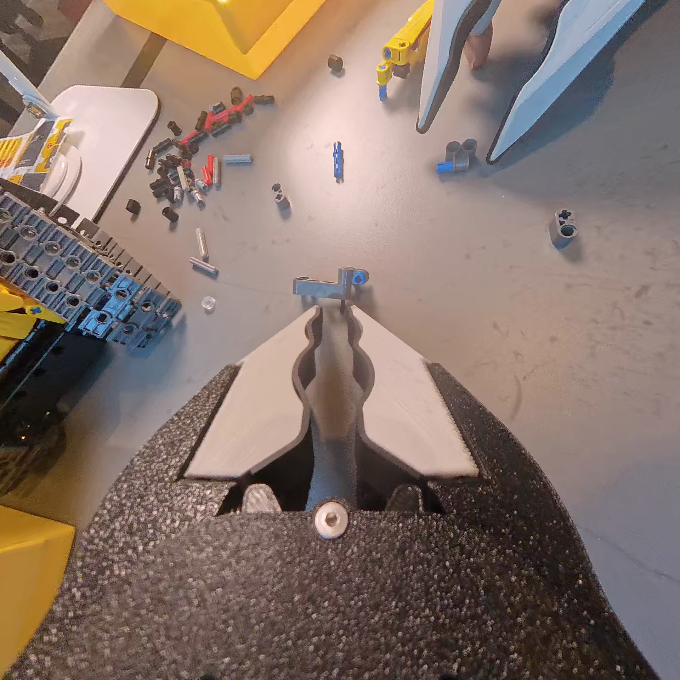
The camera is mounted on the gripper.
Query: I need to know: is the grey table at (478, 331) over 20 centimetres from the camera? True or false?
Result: False
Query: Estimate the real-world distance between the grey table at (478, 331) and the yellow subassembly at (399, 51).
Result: 17 centimetres
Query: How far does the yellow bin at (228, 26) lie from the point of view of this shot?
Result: 18 centimetres
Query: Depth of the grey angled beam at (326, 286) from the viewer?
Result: 15 centimetres
